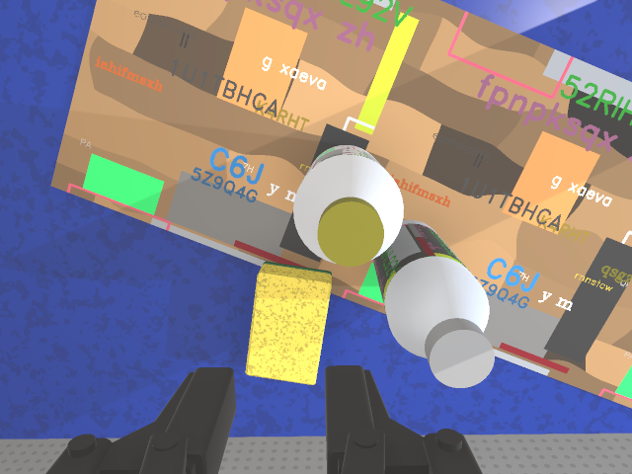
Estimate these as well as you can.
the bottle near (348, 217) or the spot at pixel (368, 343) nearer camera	the bottle near (348, 217)
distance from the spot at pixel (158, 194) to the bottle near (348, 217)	9 inches
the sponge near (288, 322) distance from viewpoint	15 inches
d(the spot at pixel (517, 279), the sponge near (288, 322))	8 inches
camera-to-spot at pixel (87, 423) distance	18 inches
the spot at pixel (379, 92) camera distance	14 inches
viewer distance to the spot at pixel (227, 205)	15 inches
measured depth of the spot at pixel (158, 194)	15 inches
